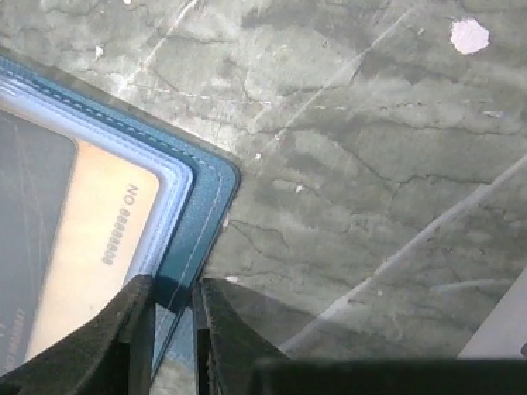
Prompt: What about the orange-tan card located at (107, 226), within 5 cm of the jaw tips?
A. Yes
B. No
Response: A. Yes

